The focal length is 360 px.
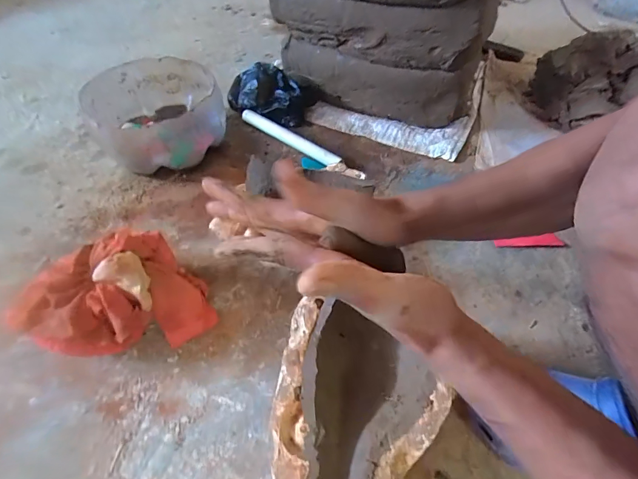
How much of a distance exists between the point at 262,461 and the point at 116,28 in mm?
1257

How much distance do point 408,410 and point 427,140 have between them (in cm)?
54.2

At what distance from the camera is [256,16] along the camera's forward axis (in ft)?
3.723

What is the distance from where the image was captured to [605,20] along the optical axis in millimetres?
1050

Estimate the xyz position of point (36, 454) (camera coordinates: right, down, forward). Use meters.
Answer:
(-0.322, 0.245, 0.433)

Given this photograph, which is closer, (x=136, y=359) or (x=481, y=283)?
(x=136, y=359)

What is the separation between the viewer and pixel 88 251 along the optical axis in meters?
0.448

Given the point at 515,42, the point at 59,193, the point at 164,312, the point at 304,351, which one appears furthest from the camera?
the point at 515,42

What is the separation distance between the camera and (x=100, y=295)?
1.396 ft

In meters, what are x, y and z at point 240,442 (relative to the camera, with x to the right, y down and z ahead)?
(-0.091, 0.237, 0.434)

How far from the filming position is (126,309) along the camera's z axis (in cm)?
42.6

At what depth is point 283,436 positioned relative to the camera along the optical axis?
0.382 m

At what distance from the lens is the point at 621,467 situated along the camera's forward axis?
19.7 centimetres

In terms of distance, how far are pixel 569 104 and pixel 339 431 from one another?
0.749 meters

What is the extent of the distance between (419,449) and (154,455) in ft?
0.985

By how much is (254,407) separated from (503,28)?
116.4 cm

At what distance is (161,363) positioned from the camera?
48.7 centimetres

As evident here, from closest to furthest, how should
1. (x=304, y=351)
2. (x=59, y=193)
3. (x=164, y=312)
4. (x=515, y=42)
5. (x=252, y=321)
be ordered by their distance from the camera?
(x=304, y=351) → (x=164, y=312) → (x=252, y=321) → (x=59, y=193) → (x=515, y=42)

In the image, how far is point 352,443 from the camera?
397 mm

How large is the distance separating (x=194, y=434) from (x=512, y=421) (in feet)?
1.209

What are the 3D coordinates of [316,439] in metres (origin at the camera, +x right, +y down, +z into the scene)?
(-0.001, 0.201, 0.372)

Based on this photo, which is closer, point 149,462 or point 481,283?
point 149,462

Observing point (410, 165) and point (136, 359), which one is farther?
point (410, 165)
